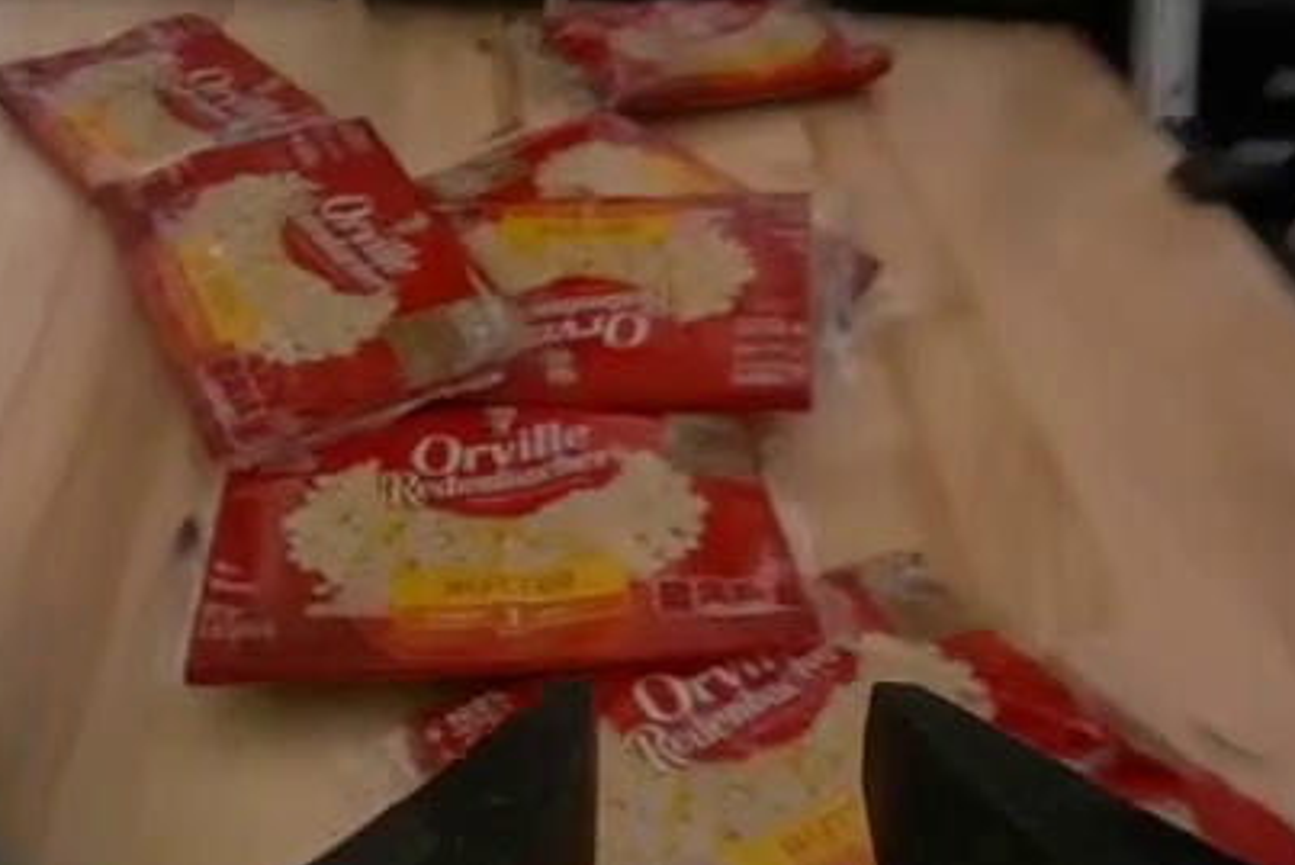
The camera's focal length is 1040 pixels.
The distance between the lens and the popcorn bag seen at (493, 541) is 286 millimeters.
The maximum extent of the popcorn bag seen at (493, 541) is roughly 154 millimeters.
